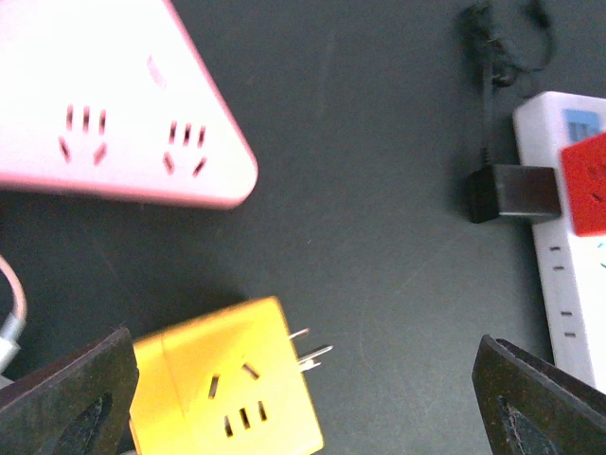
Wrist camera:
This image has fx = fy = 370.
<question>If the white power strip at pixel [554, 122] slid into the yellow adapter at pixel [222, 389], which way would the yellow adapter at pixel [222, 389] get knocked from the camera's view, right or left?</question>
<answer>left</answer>
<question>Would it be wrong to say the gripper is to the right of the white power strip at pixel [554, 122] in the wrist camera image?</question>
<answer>yes</answer>
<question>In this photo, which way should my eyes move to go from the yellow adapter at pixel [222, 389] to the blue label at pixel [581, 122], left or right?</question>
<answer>right</answer>
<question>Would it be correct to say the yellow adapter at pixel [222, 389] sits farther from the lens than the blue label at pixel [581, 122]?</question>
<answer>no</answer>
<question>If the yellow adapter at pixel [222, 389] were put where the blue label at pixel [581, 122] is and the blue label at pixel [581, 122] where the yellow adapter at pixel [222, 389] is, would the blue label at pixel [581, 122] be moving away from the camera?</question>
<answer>no</answer>
